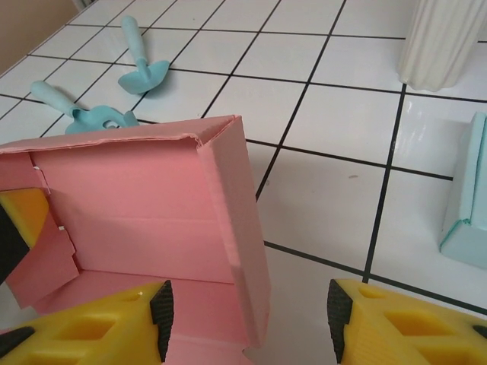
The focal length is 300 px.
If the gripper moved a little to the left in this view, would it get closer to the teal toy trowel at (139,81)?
yes
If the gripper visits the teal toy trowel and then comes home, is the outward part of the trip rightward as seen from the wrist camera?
no
